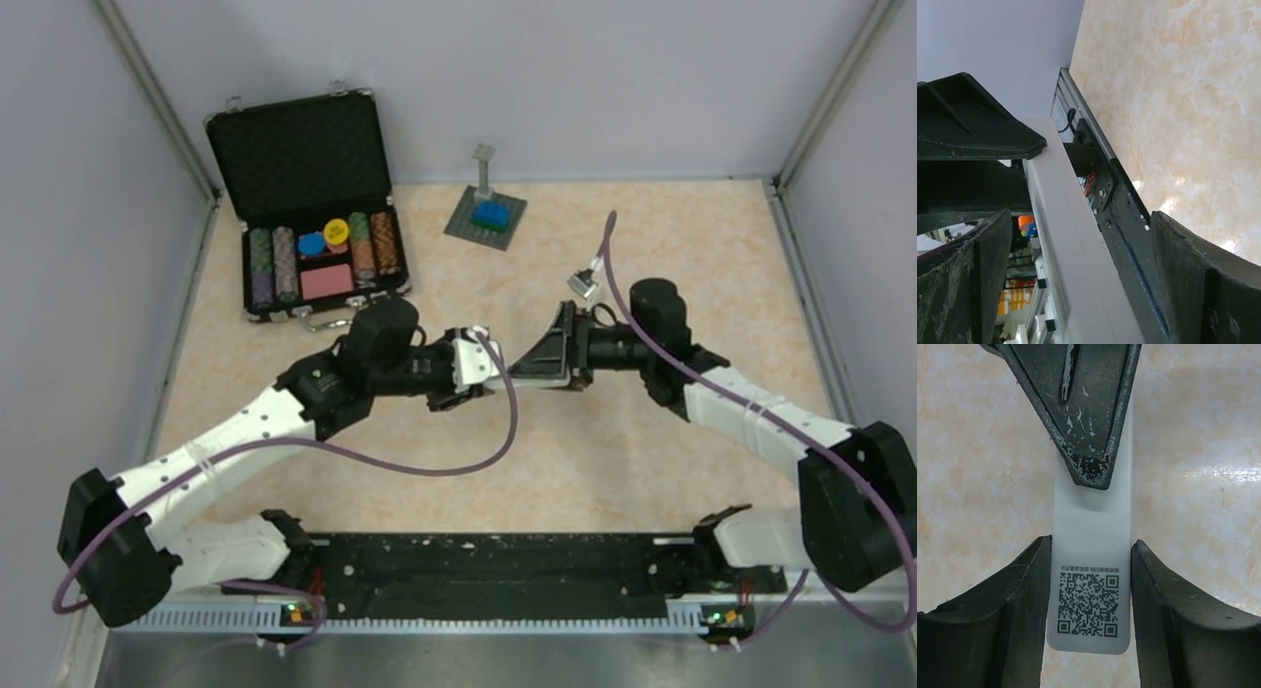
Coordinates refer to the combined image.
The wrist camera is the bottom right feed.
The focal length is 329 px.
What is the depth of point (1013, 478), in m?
0.392
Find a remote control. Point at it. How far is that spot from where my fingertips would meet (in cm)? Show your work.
Where the fingertips would meet: pixel (1089, 549), depth ≈ 14.9 cm
Remote control: pixel (1092, 525), depth ≈ 13.8 cm
Forward = object depth − fingertip depth = 13.8 − 14.9 = -1.1 cm
Right of the fingertips ≈ 0.1 cm
Down from the fingertips ≈ -1.1 cm
Total distance = √(forward² + right² + down²) = √((-1.1)² + 0.1² + (-1.1)²) = 1.6 cm
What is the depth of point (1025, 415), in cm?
40.5
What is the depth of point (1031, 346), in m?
0.120
